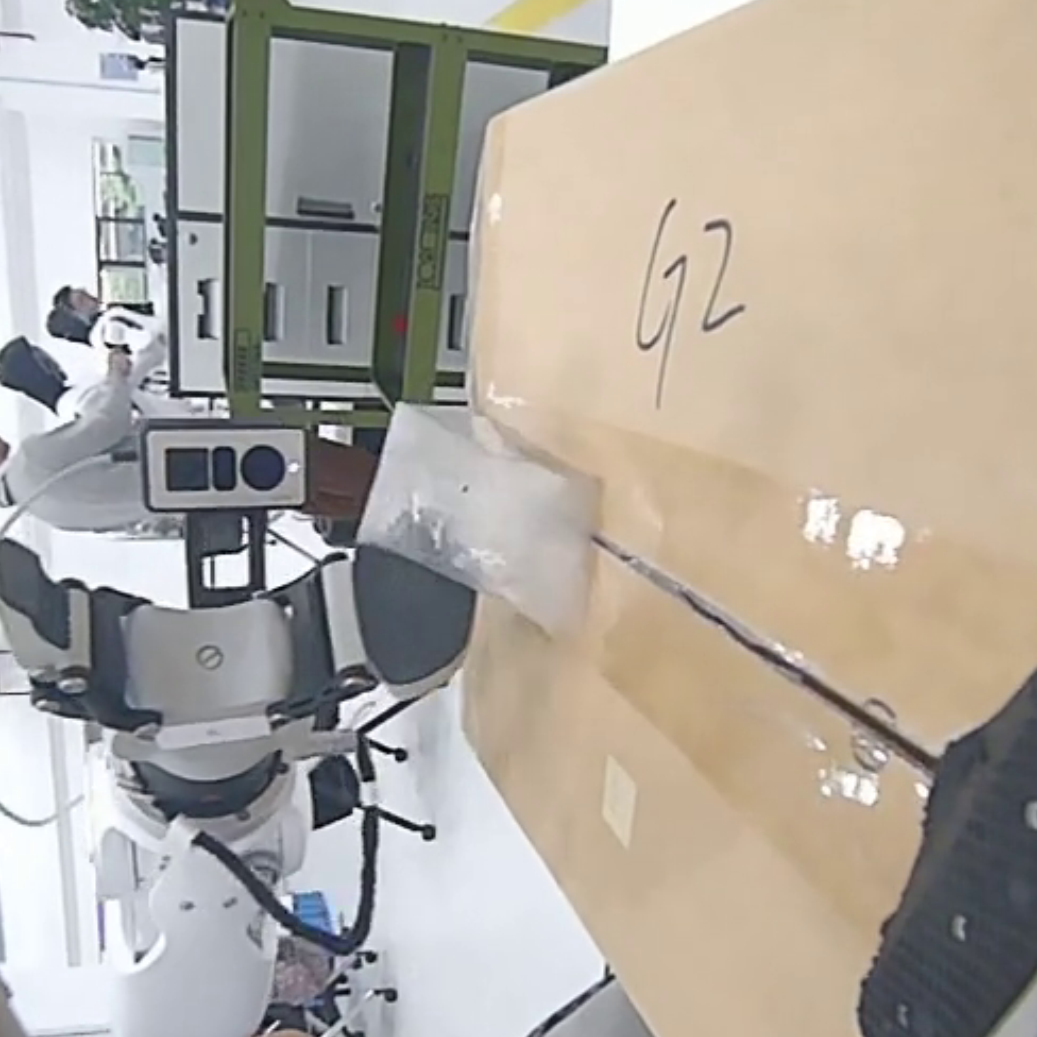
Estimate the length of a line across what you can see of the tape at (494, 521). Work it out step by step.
Physical size ≈ 4.4 cm
Opposite edges: (456, 579), (516, 452)
Apparent size = √((516 - 456)² + (579 - 452)²) = 140 px
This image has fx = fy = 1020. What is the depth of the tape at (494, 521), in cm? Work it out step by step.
Depth = focal length · physical size / apparent size = 1020 · 4.4 / 140 = 32.1 cm
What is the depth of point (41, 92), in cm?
594.9
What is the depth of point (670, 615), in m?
0.240
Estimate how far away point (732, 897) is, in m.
0.223
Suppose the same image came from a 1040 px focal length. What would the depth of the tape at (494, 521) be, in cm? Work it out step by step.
Depth = focal length · physical size / apparent size = 1040 · 4.4 / 140 = 32.7 cm
